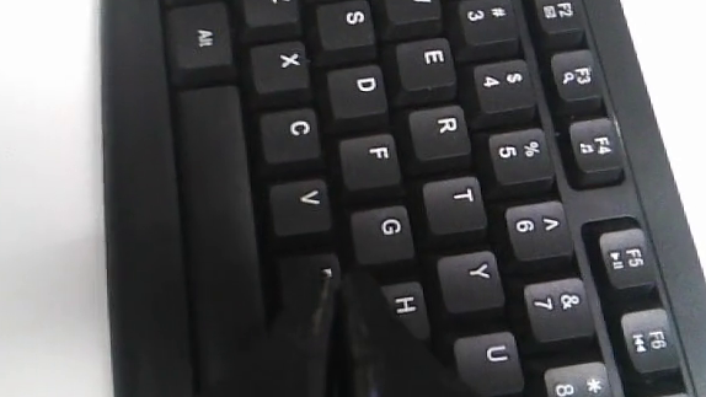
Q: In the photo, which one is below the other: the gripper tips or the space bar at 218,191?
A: The gripper tips.
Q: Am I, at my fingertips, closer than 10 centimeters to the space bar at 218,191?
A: Yes.
